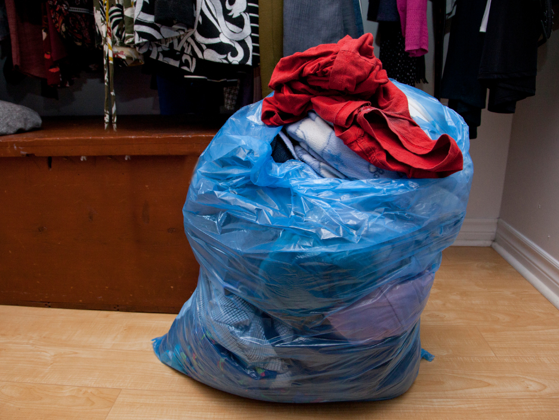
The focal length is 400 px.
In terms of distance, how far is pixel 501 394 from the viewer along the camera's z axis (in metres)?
0.74

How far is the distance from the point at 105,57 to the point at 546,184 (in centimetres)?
123

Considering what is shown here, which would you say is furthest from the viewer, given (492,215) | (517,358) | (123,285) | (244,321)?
(492,215)

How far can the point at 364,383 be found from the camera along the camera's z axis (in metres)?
0.68

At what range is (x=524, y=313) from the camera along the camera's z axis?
0.99 meters

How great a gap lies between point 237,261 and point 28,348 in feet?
1.98

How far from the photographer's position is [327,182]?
62 cm

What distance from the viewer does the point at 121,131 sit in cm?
99

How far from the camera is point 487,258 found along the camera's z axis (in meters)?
1.30

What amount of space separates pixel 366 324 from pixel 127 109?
120 centimetres

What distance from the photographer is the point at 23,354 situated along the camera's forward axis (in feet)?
2.89

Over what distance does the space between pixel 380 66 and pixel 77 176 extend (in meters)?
0.73

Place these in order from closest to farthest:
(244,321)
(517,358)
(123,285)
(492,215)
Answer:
(244,321)
(517,358)
(123,285)
(492,215)

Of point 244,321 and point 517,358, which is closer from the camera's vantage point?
point 244,321

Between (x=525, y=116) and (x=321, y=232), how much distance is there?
3.43 ft

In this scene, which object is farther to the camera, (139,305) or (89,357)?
(139,305)

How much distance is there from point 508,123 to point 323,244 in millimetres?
1092

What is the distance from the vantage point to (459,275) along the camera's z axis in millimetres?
1175

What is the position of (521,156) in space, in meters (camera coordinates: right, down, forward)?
(0.78, -0.17, 1.27)

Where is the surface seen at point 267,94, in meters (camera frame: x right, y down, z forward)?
(-0.03, -0.27, 0.94)

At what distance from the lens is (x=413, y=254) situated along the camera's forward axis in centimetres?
61

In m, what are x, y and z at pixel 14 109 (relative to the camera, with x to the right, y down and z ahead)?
(-0.67, -0.26, 1.03)

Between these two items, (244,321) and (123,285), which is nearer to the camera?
(244,321)
